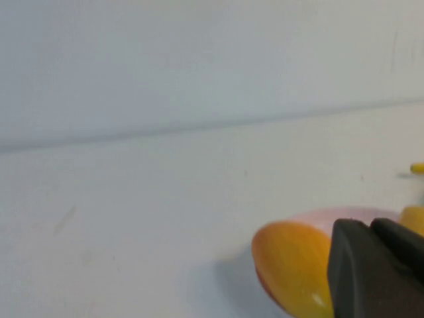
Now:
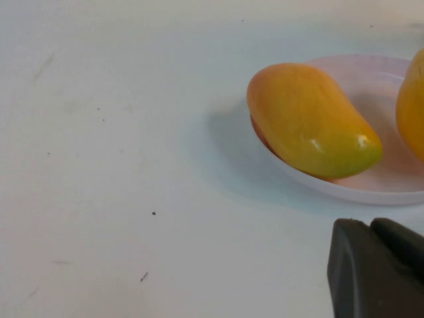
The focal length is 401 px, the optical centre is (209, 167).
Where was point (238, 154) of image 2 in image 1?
[246, 304]
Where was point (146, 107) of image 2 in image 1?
[159, 256]
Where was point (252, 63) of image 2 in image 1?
[256, 212]
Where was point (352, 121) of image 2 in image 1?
hidden
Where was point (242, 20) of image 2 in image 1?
[246, 172]
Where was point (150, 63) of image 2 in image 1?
[164, 213]
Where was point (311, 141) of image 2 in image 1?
[311, 294]
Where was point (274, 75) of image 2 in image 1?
[275, 231]
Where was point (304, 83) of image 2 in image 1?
[301, 240]
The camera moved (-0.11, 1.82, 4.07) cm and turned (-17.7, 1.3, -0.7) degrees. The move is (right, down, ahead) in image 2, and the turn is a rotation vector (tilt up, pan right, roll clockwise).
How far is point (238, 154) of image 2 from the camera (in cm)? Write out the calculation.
Match in image 1: (246, 304)
Lens distortion: small
Corrected for the turn = (246, 304) rotated by (17.7, -1.3, 0.7) degrees = (234, 175)
Parallax in y = 175 - 154 = 21 px
Pixels from centre = 175 - 167 = 8 px
Depth = (focal length × move down - pixels from centre × move ahead) / parallax = (401 × 1.82 - 8 × 4.07) / 21 = (729.82 - 32.56) / 21 = 697.26 / 21 = 33.2 cm
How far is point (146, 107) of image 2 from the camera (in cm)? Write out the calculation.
Match in image 1: (159, 256)
Lens distortion: small
Corrected for the turn = (159, 256) rotated by (17.7, -1.3, 0.7) degrees = (150, 130)
Parallax in y = 130 - 107 = 23 px
Pixels from centre = 130 - 167 = -37 px
Depth = (focal length × move down - pixels from centre × move ahead) / parallax = (401 × 1.82 - (-37) × 4.07) / 23 = (729.82 - (-150.59)) / 23 = 880.41 / 23 = 38.3 cm
